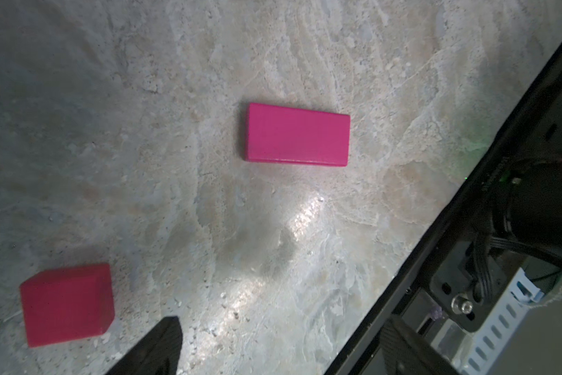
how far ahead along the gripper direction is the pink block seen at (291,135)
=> 0.069 m
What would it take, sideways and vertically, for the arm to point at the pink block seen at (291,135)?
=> 0.007 m to the right, 0.056 m up
